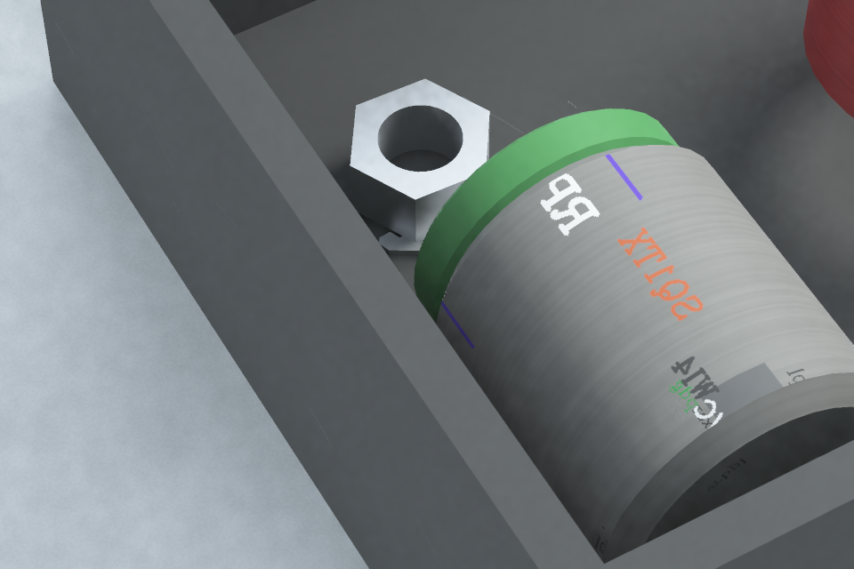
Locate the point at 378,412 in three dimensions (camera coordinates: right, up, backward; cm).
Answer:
(-1.2, -3.1, -77.4)

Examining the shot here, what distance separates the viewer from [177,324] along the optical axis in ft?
2.938

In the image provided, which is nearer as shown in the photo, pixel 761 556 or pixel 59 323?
pixel 761 556

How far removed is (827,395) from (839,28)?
134 mm

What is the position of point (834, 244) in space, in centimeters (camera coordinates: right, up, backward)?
(11.7, 1.2, -90.7)

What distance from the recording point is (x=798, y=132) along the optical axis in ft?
3.055

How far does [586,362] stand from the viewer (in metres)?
0.787

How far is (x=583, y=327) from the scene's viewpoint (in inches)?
31.09

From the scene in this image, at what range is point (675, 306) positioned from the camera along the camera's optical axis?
785mm

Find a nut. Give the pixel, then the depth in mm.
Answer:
(411, 129), 917 mm

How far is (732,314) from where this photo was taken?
0.784 m

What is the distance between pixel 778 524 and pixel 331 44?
29.2 cm

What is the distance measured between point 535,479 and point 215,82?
5.58 inches

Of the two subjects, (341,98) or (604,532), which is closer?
(604,532)

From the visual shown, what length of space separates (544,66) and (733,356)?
195 millimetres

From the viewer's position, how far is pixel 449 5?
3.155 ft

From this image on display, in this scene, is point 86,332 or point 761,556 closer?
point 761,556

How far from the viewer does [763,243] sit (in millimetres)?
814
